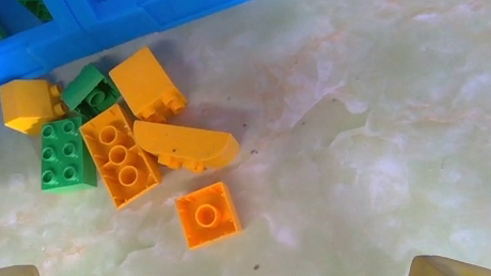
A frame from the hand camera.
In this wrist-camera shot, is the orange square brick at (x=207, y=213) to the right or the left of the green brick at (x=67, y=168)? Right
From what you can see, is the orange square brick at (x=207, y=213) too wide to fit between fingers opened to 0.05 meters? No
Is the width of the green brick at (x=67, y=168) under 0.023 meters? No
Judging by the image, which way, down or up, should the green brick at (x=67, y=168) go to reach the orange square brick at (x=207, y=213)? Down
